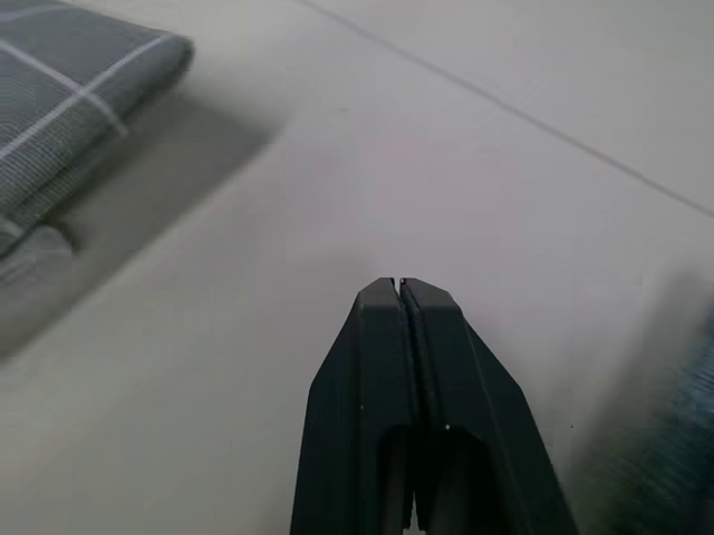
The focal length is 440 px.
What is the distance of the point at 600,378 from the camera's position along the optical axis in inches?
4.61

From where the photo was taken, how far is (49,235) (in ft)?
0.419

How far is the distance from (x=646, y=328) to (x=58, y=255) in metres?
0.172

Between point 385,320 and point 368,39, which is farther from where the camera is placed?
point 368,39

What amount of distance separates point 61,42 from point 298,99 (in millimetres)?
81

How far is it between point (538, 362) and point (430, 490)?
67mm

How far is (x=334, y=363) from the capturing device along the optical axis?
0.070m

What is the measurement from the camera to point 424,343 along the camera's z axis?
0.069 metres

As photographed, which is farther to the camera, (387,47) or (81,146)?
(387,47)

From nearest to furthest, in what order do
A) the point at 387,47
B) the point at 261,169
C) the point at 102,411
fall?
the point at 102,411, the point at 261,169, the point at 387,47

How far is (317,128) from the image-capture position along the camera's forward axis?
170 millimetres

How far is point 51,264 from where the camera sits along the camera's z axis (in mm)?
125

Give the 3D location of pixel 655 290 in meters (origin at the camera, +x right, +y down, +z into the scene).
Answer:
(0.095, 0.007, 0.137)

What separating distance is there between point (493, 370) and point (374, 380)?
0.019m

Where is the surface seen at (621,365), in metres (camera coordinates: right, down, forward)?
(0.074, 0.027, 0.120)

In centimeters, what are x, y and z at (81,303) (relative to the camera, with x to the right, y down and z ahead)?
(-7.4, 1.0, 12.1)

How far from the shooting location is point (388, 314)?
0.244ft

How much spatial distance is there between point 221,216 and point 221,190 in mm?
11

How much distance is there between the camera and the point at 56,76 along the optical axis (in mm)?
121

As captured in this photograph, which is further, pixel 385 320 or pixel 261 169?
pixel 261 169

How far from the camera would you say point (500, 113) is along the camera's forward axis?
0.618 feet

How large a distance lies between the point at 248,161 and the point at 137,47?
47 millimetres

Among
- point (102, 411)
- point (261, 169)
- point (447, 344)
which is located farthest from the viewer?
point (261, 169)
